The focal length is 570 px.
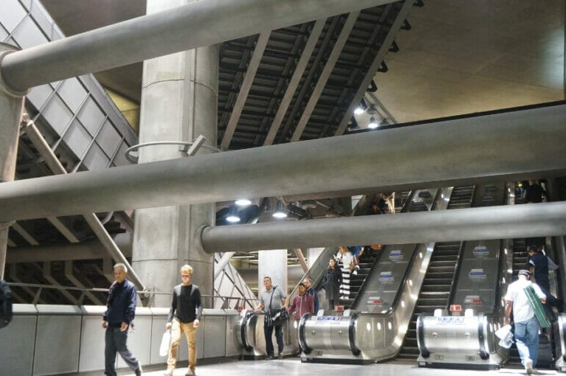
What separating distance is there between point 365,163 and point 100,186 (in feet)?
13.2

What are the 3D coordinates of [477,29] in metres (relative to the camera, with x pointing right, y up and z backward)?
(7.81, 6.41, -23.29)

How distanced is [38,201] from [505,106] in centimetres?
2768

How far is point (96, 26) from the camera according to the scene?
74.9 ft

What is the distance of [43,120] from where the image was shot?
12.1m

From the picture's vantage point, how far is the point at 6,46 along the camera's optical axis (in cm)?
921

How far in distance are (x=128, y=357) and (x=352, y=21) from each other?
1114 centimetres

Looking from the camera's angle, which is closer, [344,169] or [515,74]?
[344,169]

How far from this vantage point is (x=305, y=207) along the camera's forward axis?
22.3 metres

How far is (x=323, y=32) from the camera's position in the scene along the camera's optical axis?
16.7 metres

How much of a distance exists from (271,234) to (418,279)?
17.5 feet

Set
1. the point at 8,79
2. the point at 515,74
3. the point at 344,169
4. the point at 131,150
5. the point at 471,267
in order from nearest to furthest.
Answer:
the point at 344,169 → the point at 8,79 → the point at 131,150 → the point at 471,267 → the point at 515,74

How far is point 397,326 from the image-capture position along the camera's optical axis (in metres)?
13.3

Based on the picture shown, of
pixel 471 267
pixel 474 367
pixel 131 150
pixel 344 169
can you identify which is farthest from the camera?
pixel 471 267

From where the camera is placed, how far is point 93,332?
856cm

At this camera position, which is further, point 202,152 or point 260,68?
point 260,68

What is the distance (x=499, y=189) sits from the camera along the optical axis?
69.0ft

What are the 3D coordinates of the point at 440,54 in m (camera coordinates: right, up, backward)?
(6.86, 5.86, -25.21)

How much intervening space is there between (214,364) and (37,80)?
6253 mm

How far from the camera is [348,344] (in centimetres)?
1142

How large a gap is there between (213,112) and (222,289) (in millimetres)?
8264

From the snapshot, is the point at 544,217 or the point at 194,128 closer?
the point at 544,217

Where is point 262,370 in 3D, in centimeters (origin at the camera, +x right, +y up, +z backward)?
(-36, -314, -990)
